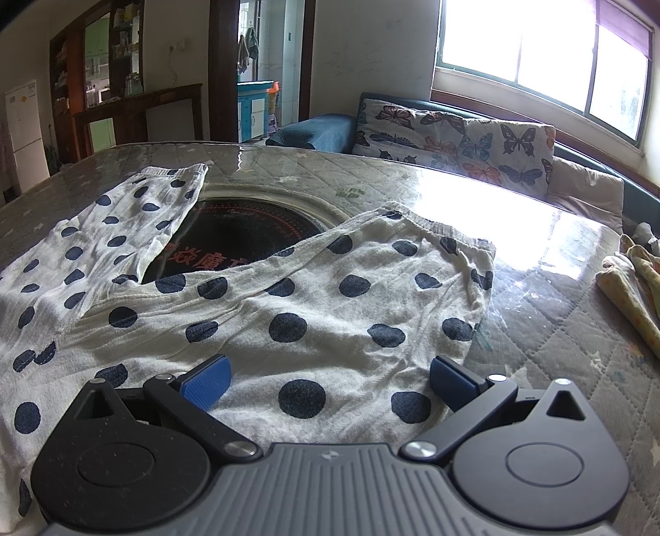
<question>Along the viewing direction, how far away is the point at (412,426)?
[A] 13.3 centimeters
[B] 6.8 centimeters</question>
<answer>A</answer>
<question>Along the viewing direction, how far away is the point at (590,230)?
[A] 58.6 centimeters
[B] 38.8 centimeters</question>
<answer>B</answer>
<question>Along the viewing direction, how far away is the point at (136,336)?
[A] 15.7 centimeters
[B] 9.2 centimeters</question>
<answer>A</answer>
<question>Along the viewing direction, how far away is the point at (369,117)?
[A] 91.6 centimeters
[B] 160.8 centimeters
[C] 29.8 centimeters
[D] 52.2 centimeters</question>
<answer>B</answer>
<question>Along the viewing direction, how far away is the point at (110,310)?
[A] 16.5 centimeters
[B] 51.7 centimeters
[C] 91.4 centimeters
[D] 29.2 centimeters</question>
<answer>A</answer>
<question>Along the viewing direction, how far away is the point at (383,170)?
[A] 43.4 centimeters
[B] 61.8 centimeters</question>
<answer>A</answer>
